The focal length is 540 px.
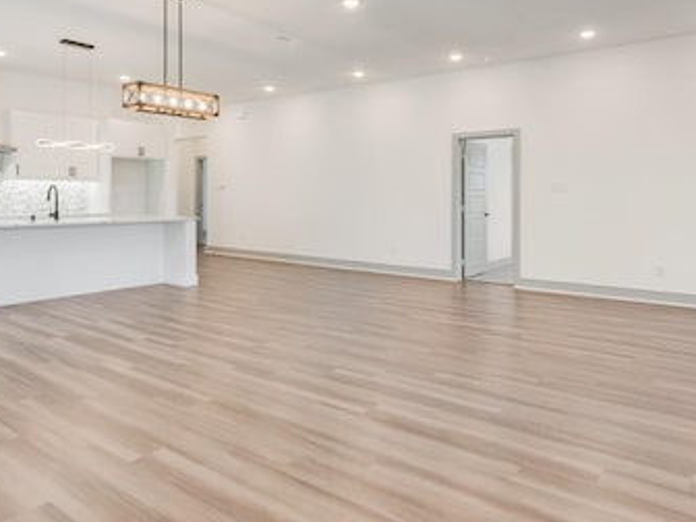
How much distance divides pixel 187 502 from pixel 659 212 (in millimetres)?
5907

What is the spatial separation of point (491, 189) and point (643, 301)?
340 cm

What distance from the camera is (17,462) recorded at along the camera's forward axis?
8.79ft

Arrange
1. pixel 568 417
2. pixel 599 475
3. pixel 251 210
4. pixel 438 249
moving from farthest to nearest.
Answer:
1. pixel 251 210
2. pixel 438 249
3. pixel 568 417
4. pixel 599 475

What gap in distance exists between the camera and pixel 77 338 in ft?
15.9

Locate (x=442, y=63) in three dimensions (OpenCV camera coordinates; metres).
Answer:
(1.33, -2.79, 7.30)

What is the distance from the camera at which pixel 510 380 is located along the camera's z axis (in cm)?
375

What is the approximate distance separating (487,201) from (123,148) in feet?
20.7

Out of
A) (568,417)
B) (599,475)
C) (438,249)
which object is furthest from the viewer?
(438,249)

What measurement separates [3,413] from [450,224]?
5970 millimetres

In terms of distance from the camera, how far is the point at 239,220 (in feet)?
35.6

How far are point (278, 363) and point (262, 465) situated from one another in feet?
5.02

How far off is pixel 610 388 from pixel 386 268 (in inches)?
211

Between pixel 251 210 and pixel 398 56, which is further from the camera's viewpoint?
pixel 251 210

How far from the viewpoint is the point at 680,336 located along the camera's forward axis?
15.8 feet

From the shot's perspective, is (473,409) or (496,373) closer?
(473,409)

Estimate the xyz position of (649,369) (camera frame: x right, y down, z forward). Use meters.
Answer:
(2.18, 0.76, 3.93)

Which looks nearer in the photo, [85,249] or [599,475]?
[599,475]

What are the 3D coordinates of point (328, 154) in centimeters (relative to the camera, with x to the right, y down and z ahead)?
(-33, -189, 928)

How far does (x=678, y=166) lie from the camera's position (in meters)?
5.95

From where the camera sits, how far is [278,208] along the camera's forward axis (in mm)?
10124

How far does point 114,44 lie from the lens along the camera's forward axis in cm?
666

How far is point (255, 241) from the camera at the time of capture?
10.6 metres
